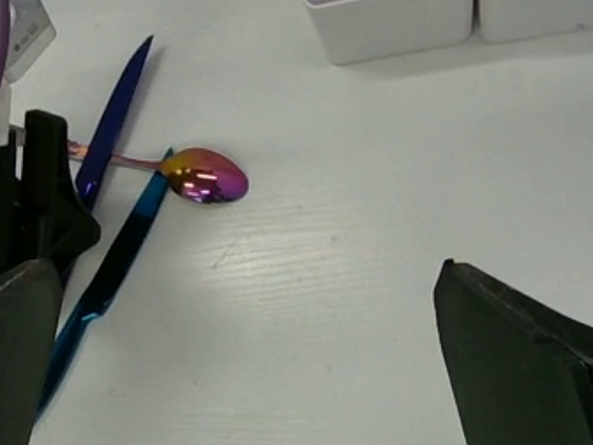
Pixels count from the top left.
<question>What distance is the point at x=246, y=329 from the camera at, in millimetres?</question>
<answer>Its depth is about 412 millimetres.</answer>
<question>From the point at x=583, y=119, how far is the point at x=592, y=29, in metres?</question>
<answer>0.06 metres or so.</answer>
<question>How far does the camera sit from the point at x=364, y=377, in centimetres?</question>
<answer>It's 39 centimetres away.</answer>
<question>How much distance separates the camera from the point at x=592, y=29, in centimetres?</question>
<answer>Its depth is about 41 centimetres.</answer>
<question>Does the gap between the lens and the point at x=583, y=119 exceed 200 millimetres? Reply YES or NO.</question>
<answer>YES</answer>
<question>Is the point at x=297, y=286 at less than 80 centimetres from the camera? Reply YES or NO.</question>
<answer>YES</answer>
